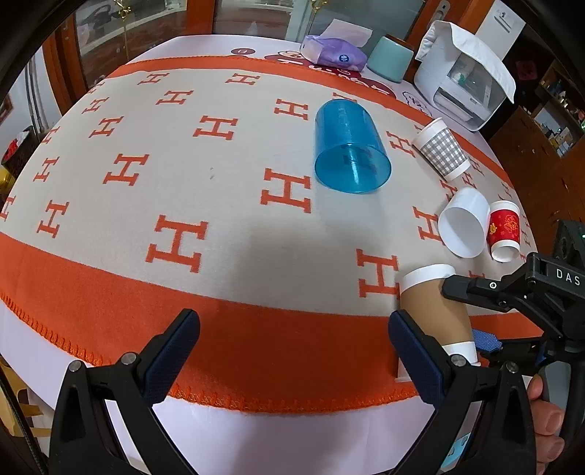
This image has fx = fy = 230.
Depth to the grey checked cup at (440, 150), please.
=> 25.2 centimetres
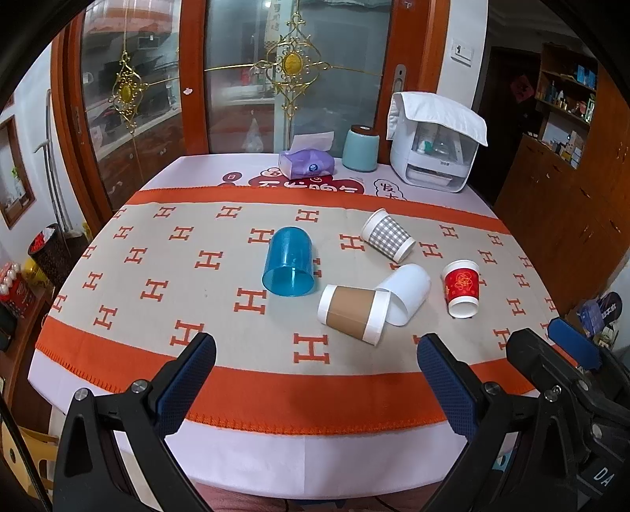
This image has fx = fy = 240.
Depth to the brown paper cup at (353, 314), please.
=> 28.7 centimetres
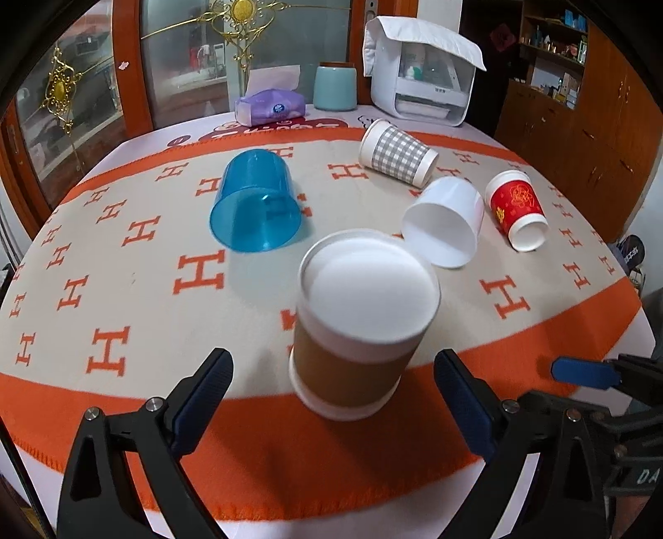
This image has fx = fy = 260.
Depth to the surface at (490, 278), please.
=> 20.8 centimetres
